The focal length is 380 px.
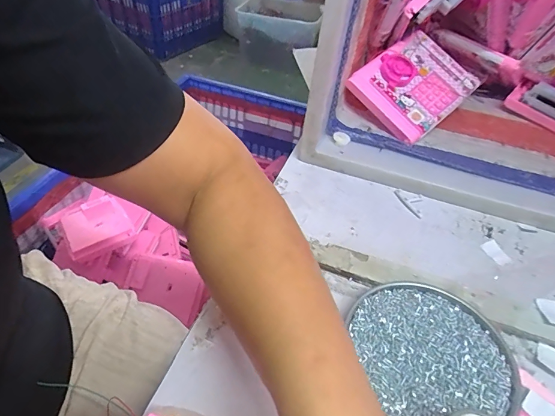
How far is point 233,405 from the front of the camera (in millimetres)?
303

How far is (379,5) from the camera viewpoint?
53.3cm

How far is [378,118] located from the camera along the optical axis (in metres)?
0.557

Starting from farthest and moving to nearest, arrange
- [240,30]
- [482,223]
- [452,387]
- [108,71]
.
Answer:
[240,30]
[482,223]
[452,387]
[108,71]

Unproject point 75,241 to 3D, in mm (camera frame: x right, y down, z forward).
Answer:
(-407, 68, 751)

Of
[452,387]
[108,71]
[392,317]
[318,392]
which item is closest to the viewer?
[318,392]

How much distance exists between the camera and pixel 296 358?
0.190 m

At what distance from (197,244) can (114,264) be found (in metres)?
0.641

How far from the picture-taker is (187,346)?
33.2 cm

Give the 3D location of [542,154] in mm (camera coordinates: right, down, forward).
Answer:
(365, -74, 548)

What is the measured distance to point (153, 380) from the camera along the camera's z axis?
14.00 inches

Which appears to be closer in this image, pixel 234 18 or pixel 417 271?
pixel 417 271

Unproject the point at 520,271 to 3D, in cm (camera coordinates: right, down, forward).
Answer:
(25.4, 6.7, 41.4)

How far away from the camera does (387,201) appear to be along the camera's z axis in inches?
18.95

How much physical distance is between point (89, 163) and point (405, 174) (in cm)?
37.5

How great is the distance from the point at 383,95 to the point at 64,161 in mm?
439

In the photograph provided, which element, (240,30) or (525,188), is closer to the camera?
(525,188)

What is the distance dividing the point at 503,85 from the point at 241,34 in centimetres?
184.1

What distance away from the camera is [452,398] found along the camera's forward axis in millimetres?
303

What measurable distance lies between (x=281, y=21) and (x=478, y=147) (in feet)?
6.205

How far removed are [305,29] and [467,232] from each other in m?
1.925

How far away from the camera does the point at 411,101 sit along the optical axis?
1.797 ft

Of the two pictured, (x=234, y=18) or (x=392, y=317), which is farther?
(x=234, y=18)
